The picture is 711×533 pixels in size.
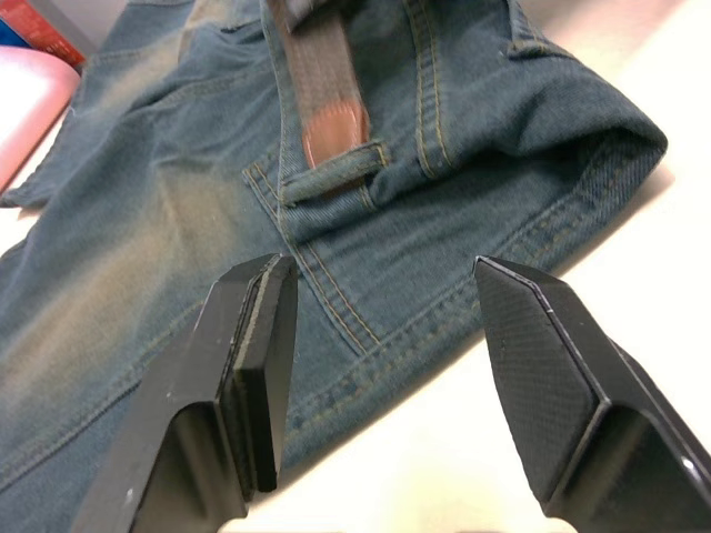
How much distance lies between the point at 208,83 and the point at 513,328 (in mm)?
265

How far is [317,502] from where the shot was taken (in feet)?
0.47

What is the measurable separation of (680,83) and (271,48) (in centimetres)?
17.3

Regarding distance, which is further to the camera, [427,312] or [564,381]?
[427,312]

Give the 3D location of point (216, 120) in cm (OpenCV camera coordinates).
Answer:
(-8.2, -8.6, 26.4)

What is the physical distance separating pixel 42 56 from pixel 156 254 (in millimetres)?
356

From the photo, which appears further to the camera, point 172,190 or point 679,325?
point 172,190

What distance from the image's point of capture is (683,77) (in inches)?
6.22

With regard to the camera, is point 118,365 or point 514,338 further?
point 118,365

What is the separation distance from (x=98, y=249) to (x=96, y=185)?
4.5 cm

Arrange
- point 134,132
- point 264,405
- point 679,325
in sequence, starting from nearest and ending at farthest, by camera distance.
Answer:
point 264,405 → point 679,325 → point 134,132

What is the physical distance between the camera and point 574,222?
0.466 feet

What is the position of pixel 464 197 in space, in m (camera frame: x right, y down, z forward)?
(0.041, -0.025, 0.163)

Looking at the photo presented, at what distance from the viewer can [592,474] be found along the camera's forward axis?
60mm

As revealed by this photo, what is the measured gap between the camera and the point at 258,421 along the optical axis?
0.202 feet

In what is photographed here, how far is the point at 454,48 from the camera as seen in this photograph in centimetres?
18.3

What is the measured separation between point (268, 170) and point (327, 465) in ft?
0.47

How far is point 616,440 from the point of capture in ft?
0.19

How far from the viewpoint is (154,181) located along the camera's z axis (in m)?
0.26

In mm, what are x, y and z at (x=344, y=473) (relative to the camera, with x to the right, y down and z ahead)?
(-3, 69, 145)

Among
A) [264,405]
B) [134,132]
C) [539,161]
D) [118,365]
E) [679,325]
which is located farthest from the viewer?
[134,132]

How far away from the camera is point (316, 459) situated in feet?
0.50

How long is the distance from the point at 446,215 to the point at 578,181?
46mm
